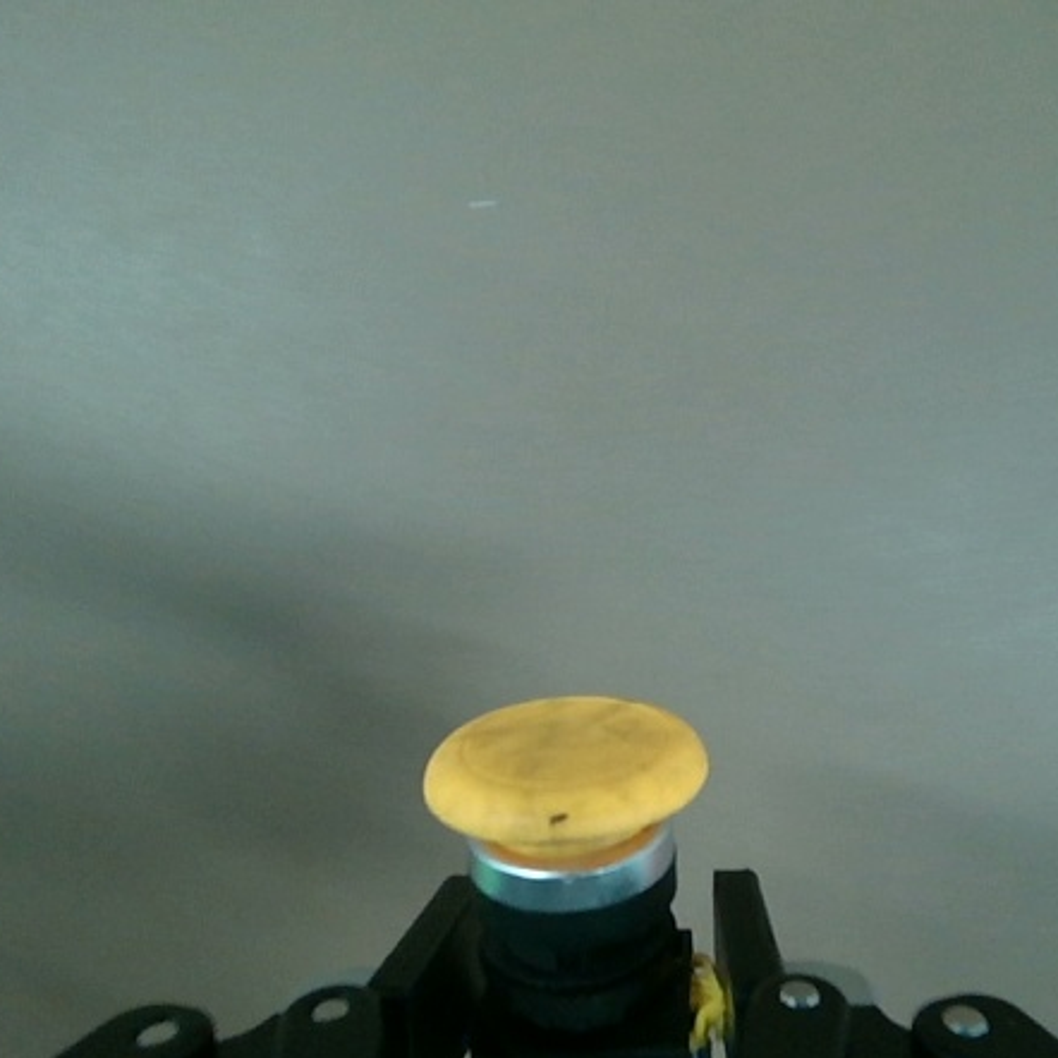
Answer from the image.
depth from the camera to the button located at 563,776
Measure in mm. 121mm.
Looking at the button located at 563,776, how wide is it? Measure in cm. 3.8cm.
